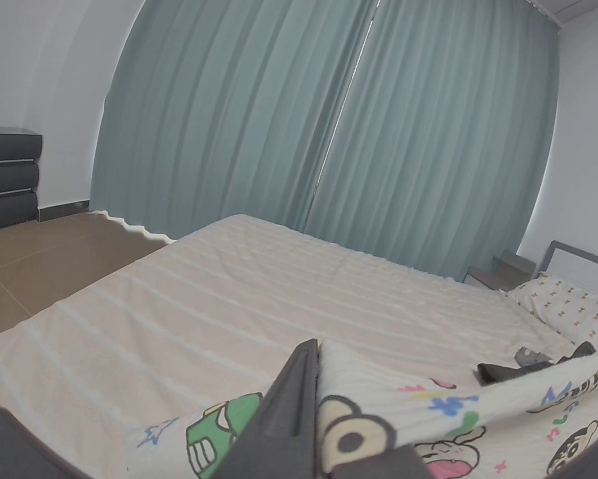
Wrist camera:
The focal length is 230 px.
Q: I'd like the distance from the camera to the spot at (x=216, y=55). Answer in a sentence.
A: The depth of the spot at (x=216, y=55) is 1.2 metres.
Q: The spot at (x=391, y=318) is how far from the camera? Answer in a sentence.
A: The camera's distance to the spot at (x=391, y=318) comes out to 0.6 metres.
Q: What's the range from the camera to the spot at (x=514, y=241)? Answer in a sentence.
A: Relative to the camera, the spot at (x=514, y=241) sits at a depth of 1.4 metres.
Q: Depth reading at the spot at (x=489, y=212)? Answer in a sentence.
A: From where the picture was taken, the spot at (x=489, y=212) is about 1.3 metres away.
